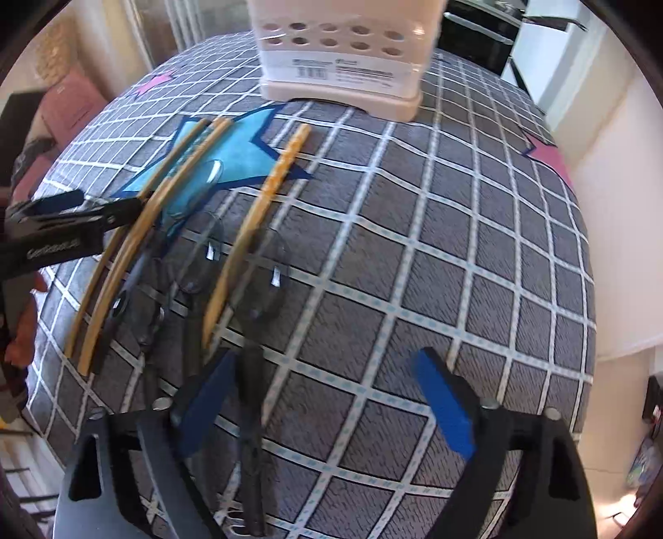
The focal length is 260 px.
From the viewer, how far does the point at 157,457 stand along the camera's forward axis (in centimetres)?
4.2

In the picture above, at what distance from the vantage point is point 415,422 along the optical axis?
0.344 feet

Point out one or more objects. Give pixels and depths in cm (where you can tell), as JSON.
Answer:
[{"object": "cream wall", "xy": [613, 207]}, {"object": "beige utensil holder", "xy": [344, 54]}, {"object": "yellow patterned chopstick", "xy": [269, 195], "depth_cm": 14.7}]

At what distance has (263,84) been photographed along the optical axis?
7.23 inches

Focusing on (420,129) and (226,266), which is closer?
(226,266)

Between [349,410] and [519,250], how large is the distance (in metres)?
0.152

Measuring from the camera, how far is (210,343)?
119mm

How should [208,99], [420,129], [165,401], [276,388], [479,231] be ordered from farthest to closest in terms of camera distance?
[208,99] > [420,129] > [479,231] > [276,388] > [165,401]

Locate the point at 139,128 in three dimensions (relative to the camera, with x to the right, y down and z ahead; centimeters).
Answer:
(-22.1, -18.4, 20.0)

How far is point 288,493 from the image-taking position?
92 millimetres

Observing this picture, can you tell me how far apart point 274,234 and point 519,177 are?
0.217 meters

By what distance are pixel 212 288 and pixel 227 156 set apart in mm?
108

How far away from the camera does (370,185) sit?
6.05 inches

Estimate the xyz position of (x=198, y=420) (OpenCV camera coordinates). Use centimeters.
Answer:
(-4.1, 4.5, 6.8)

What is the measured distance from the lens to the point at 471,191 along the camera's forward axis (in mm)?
155

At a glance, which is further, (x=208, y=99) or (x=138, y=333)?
(x=208, y=99)

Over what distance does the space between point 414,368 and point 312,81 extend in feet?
0.759

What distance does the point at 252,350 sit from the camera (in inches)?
4.61
